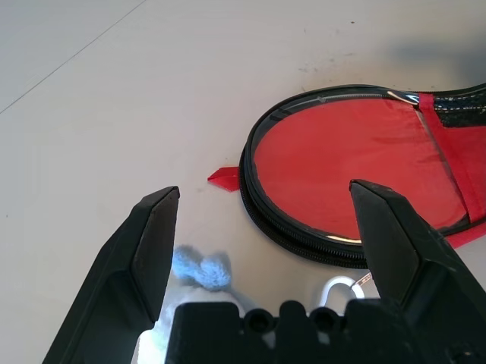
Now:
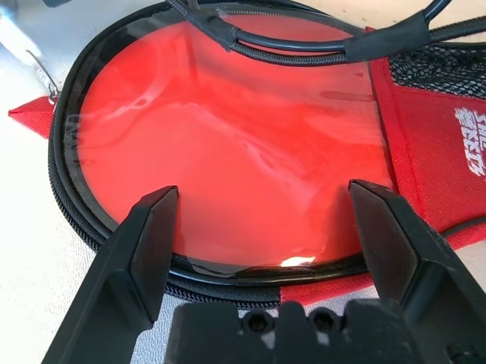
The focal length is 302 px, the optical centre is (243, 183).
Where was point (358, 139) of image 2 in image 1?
[415, 180]
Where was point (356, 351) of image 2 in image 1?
on the gripper
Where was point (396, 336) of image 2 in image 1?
on the gripper
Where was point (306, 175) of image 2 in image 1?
hidden
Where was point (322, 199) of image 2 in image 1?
hidden
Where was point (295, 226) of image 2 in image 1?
hidden
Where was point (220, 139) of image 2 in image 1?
[333, 190]
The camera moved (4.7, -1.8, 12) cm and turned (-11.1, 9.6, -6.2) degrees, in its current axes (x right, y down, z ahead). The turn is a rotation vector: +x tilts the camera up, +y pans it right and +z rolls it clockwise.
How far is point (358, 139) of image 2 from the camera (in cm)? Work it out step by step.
In image 1: (415, 180)
Lens distortion: small
With the camera's turn undone = (415, 180) rotated by (11.1, -9.6, 6.2) degrees = (358, 138)
Parallax in y = 138 - 139 = -1 px, too small to triangulate
Depth by eye ≈ 15.0 cm
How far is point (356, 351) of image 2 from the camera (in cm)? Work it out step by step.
In image 1: it moves with the camera, so can't triangulate
Depth by eye ≈ 5.4 cm
